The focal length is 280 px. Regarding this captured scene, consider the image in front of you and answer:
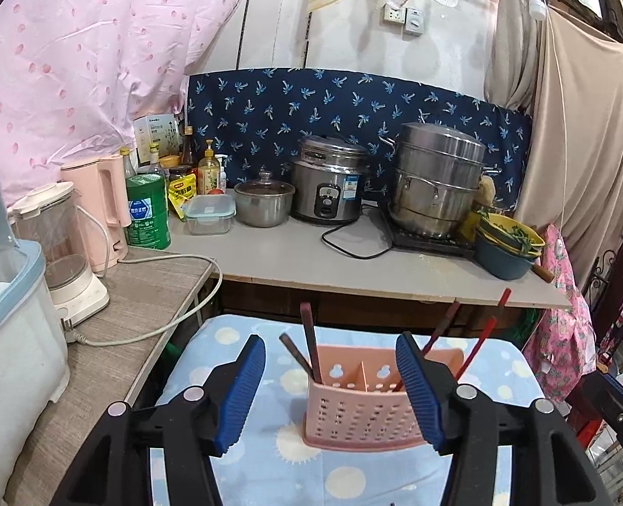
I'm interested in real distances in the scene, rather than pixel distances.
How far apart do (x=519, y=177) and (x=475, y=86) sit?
0.46 m

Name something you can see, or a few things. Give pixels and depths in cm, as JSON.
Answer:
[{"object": "pink utensil caddy", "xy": [360, 406], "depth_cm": 25.7}, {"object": "blue dotted cloth", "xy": [374, 484], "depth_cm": 25.6}]

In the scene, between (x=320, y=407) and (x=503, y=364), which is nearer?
(x=320, y=407)

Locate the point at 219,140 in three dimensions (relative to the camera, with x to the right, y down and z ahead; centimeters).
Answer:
(-38.8, -47.1, 106.7)

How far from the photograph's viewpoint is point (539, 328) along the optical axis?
2.374 ft

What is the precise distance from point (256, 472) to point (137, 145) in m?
1.01

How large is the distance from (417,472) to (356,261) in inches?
20.15

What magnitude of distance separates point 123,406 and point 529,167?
4.200 feet

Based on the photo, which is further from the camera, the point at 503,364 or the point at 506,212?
the point at 506,212

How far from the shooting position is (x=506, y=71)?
31.36 inches

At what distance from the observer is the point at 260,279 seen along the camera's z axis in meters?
0.60

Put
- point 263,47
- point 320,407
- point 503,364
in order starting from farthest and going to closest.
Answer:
point 263,47
point 503,364
point 320,407

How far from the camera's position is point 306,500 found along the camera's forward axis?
237 mm

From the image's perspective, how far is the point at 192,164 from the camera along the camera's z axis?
919mm

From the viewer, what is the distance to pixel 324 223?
2.874 feet

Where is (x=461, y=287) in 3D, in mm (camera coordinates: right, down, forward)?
(383, 86, 641)

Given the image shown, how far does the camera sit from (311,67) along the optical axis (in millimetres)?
971

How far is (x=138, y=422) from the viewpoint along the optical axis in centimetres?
6.4
